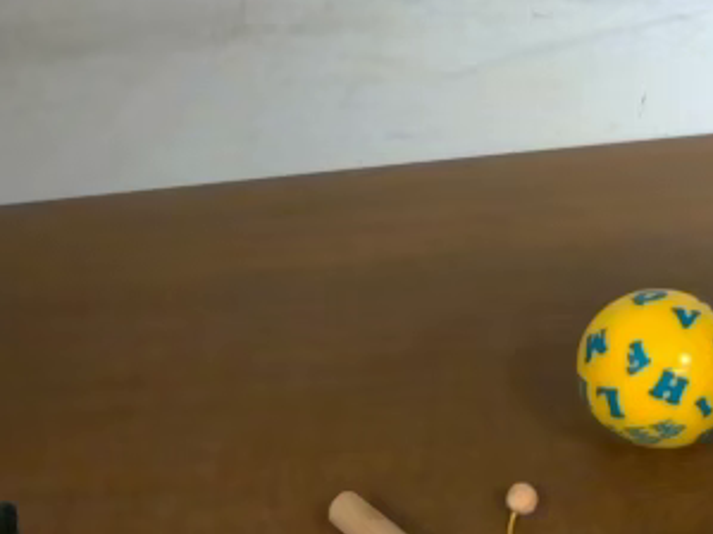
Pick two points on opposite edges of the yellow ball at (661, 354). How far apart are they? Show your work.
True span ≈ 6.5 cm
Edges: (648, 445), (670, 292)
Apparent span = √((670 − 648)² + (445 − 292)²) = 155 px
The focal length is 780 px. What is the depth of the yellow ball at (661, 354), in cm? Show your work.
Depth = focal length × true span / apparent span = 780 × 6.5 / 155 = 32.7 cm
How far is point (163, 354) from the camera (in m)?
0.449
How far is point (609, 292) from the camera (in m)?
0.447
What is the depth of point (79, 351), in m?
0.462
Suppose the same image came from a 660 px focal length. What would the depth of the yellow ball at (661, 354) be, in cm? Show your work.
Depth = focal length × true span / apparent span = 660 × 6.5 / 155 = 27.7 cm
